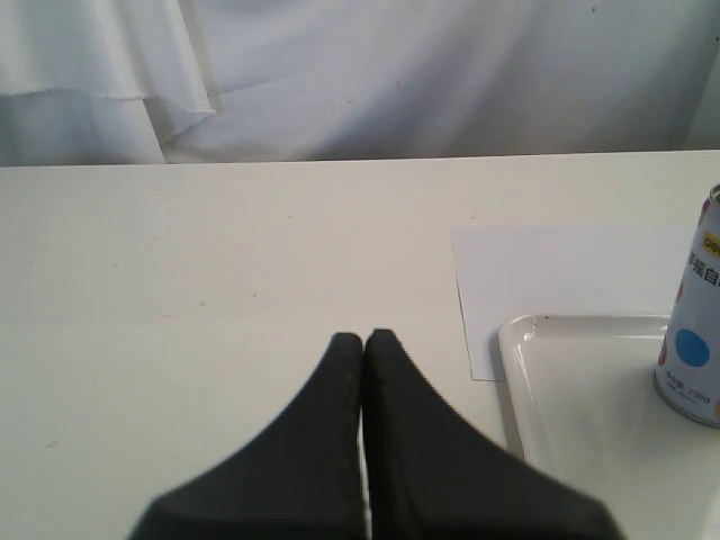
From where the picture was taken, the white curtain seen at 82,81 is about 80.0 cm away.
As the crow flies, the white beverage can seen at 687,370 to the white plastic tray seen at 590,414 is 6.1 cm.
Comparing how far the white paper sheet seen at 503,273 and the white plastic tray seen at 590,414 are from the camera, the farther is the white paper sheet.
